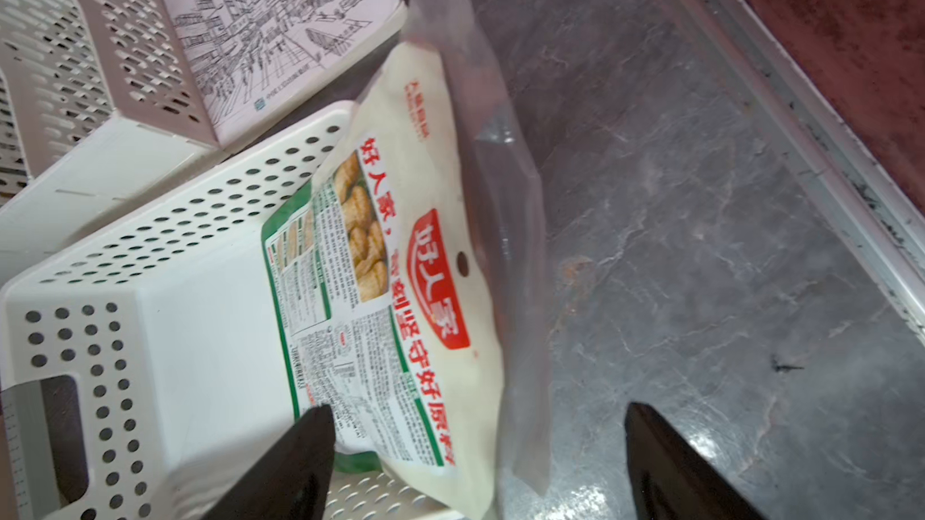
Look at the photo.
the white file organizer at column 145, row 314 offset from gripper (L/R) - 28.6 cm to the left.
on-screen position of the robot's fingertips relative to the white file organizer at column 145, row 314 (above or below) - Below.
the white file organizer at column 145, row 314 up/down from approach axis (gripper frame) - 13.4 cm down.
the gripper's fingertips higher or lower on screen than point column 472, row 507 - Higher.
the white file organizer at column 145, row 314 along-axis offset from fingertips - 19.4 cm.
